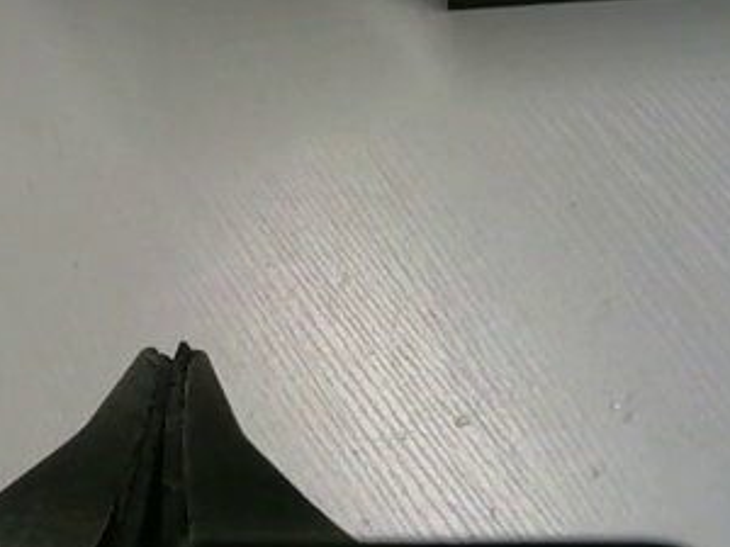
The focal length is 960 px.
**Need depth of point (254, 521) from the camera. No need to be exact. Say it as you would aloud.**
eighty-three millimetres

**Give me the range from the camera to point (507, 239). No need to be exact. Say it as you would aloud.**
three hundred sixty-four millimetres

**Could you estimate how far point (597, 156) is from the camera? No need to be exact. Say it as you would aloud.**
three hundred seventy-eight millimetres

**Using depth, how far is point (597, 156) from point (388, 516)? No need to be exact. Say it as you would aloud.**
one hundred fifty-seven millimetres

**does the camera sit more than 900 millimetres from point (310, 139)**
no

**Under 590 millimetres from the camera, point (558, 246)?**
yes

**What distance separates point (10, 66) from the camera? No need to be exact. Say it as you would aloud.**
three hundred seventy-four millimetres

